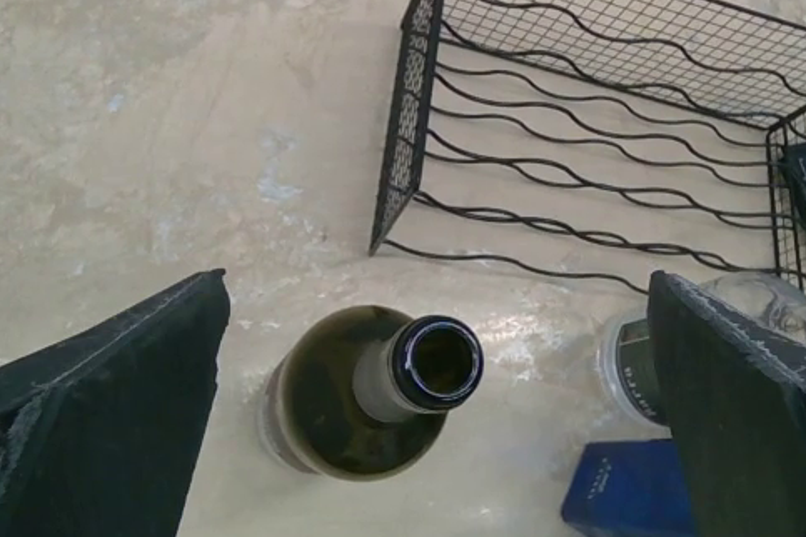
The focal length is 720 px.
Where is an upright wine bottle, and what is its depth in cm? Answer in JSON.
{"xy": [326, 416], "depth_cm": 29.0}
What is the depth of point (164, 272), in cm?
47.0
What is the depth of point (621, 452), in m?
0.478
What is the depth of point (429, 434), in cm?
30.1
